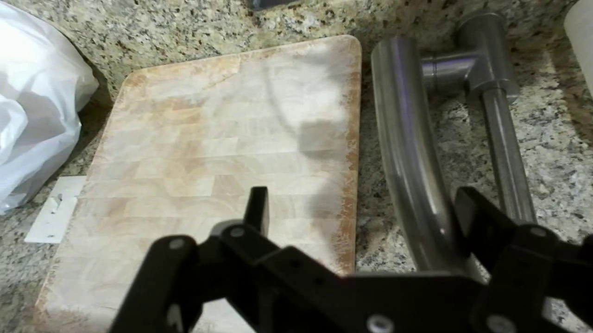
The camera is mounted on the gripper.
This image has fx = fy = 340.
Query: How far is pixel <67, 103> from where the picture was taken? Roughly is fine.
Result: 52 cm.
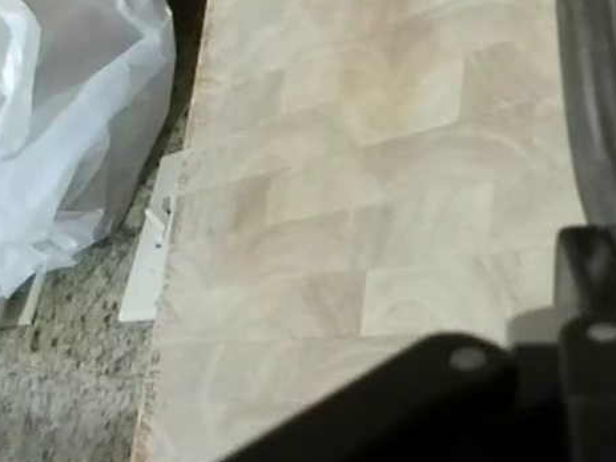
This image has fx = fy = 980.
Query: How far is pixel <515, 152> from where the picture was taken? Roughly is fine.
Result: 31 cm.
